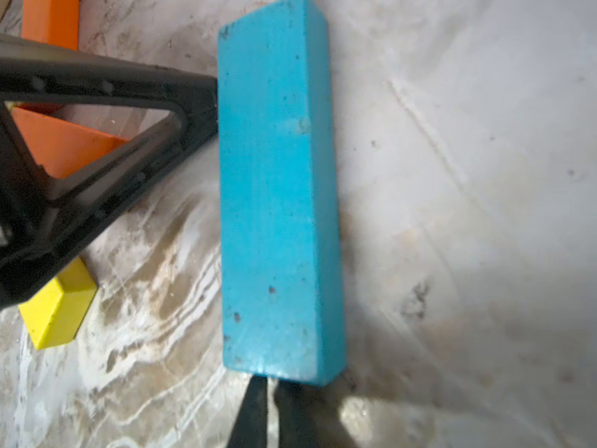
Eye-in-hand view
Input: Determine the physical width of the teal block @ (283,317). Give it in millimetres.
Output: 30 mm
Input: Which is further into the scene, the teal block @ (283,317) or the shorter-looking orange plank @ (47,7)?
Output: the shorter-looking orange plank
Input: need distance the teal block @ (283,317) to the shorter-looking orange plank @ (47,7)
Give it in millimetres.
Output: 175 mm
